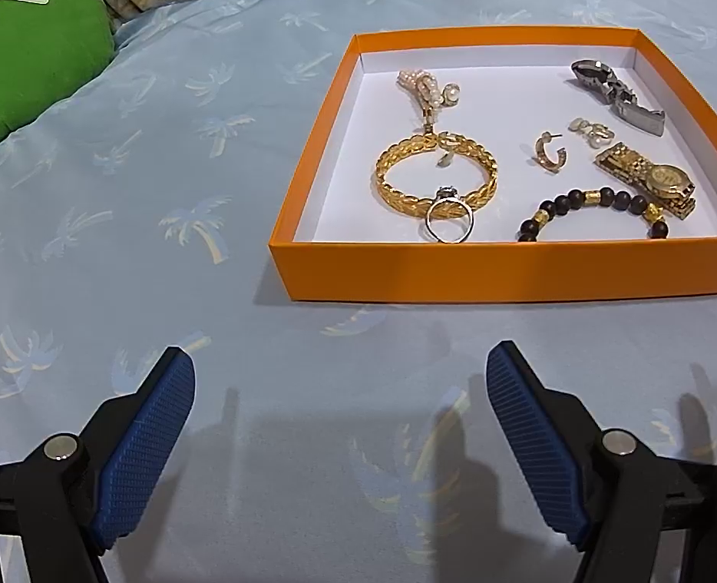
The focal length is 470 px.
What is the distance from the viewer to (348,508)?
0.13m

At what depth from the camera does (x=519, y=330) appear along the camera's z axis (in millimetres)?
163

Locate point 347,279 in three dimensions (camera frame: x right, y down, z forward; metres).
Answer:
(-0.004, -0.004, 0.172)

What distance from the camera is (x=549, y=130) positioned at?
0.777 feet

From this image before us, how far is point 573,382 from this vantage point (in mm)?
146

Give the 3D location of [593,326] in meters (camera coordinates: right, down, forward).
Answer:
(0.085, 0.015, 0.157)

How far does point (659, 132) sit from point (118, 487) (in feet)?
0.93

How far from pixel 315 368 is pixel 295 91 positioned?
22.0 centimetres

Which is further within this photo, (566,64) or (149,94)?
(149,94)

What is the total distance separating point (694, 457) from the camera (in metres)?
0.12

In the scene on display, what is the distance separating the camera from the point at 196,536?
0.426 feet

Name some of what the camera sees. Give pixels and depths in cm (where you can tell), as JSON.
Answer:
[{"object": "gold watch", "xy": [655, 177], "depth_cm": 18.4}, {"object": "gold chain bracelet", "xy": [435, 177]}, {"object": "dark metal watch", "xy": [617, 95], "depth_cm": 23.2}, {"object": "black bead bracelet", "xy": [589, 198]}, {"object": "silver ring", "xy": [447, 217]}, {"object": "orange box", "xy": [530, 271], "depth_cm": 15.3}]

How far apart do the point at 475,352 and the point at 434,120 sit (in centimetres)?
15.3

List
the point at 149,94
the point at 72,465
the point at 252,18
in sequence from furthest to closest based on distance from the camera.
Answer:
the point at 252,18
the point at 149,94
the point at 72,465

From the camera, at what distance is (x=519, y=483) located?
128mm

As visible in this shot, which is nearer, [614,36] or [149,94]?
[614,36]

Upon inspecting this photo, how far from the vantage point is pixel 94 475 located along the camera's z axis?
67 mm

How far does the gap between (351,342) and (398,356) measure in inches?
0.73
